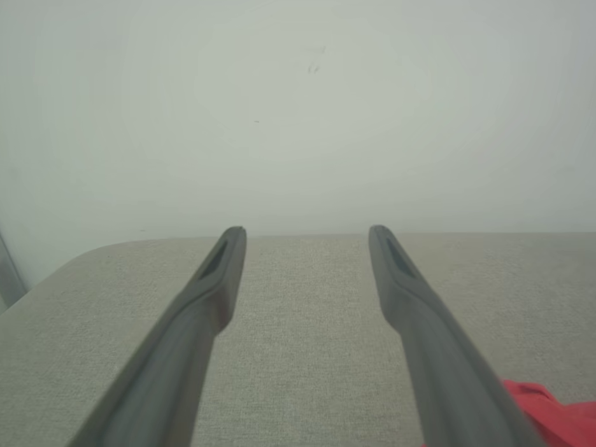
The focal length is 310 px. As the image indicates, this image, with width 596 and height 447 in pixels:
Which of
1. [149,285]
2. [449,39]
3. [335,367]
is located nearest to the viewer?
[335,367]

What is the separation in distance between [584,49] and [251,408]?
0.780 meters

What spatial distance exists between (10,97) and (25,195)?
8.30 inches

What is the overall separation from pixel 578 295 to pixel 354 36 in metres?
0.508

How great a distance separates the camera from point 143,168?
65.5 cm

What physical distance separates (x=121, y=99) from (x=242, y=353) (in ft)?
1.792

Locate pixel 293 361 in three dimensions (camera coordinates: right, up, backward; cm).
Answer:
(-0.4, -12.2, -28.1)

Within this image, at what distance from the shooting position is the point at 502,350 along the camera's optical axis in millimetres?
274

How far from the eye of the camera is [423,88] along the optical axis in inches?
21.98

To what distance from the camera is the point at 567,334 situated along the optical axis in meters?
0.283

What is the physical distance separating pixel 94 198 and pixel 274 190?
0.391 m

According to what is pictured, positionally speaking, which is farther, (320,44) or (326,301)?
(320,44)

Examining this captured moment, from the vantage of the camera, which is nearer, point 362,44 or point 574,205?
point 362,44

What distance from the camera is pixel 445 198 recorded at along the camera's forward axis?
0.648 m

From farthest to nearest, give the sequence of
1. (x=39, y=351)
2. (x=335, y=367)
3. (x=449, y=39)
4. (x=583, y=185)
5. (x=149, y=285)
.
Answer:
(x=583, y=185), (x=449, y=39), (x=149, y=285), (x=39, y=351), (x=335, y=367)

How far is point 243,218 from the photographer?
0.686m

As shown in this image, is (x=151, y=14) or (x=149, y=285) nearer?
(x=149, y=285)

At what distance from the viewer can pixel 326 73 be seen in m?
0.557

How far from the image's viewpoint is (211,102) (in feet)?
1.939

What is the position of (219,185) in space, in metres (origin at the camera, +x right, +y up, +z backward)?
(-0.164, 0.080, -0.661)

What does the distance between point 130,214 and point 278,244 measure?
1.313 ft

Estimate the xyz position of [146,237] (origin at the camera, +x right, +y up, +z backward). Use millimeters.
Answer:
(-341, -31, -726)

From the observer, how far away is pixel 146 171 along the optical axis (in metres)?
0.657
